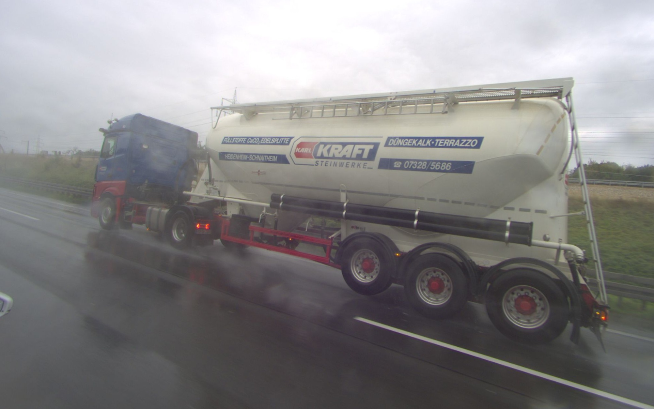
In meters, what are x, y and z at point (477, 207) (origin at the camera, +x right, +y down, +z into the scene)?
(2.41, -0.10, 5.44)

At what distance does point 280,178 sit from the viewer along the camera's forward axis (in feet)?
24.6

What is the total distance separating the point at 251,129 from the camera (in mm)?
7981

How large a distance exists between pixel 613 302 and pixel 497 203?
1901 mm

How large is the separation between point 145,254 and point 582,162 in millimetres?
10563

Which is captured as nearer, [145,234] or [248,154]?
[248,154]

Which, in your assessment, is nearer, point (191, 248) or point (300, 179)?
point (300, 179)

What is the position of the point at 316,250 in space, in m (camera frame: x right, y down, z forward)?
(-0.30, 0.91, 8.72)

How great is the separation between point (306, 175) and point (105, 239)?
8041 mm

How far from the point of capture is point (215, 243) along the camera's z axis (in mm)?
8300

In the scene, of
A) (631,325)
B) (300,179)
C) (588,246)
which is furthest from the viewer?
(300,179)

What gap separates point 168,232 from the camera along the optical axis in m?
9.51

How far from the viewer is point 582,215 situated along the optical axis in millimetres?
5008

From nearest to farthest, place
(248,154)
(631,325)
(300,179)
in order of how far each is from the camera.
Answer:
1. (631,325)
2. (300,179)
3. (248,154)

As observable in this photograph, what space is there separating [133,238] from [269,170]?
520 cm

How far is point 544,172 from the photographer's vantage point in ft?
16.3

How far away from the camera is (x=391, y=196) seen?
244 inches

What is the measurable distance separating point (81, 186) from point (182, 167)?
27157 mm

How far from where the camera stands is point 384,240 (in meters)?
6.53

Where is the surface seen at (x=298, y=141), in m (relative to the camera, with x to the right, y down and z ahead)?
(-0.63, -1.47, 7.13)

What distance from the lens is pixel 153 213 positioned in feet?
32.8

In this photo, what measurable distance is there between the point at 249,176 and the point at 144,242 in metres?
3.90

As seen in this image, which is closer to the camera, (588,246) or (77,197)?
(588,246)
